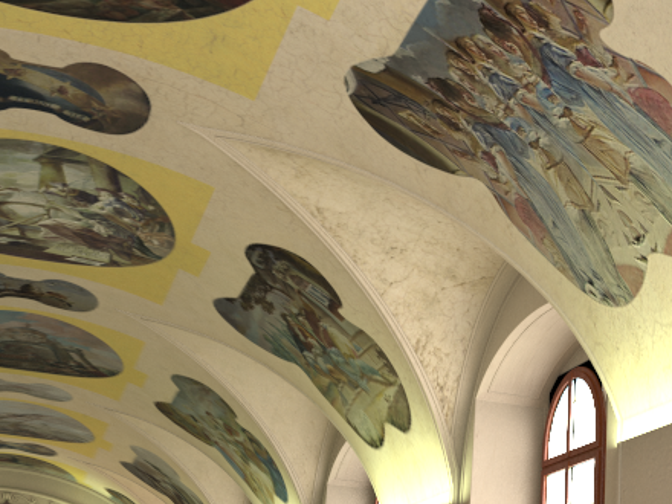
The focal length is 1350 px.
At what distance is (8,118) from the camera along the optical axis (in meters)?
15.1

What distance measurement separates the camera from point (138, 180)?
1637 cm

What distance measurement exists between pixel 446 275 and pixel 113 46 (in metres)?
4.87

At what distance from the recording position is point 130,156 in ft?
51.5

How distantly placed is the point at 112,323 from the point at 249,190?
25.8 feet

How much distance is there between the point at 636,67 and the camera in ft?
32.0

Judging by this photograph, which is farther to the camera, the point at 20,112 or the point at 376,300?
the point at 376,300

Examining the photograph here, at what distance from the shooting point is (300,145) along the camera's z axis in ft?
45.7

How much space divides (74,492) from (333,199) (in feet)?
89.4

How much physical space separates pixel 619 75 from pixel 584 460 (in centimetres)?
625

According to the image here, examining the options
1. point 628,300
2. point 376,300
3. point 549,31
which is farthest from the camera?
point 376,300

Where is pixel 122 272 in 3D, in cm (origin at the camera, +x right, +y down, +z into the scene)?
(-312, 31, 1988)

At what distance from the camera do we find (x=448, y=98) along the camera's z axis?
11700 mm

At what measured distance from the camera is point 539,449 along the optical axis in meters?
16.4

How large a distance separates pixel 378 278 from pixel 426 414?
197 centimetres

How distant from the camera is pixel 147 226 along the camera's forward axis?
17780mm

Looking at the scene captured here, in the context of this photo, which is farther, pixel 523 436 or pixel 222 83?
pixel 523 436

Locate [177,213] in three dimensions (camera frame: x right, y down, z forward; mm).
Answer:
(-1971, -478, 16973)

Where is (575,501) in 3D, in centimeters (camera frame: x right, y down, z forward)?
(272, 284, 1521)

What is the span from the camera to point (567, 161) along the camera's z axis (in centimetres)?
1116

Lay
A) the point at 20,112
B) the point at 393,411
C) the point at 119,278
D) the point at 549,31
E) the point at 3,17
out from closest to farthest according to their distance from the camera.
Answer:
the point at 549,31 < the point at 3,17 < the point at 20,112 < the point at 393,411 < the point at 119,278

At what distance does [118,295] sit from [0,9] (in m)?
8.79

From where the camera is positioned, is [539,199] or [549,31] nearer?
[549,31]
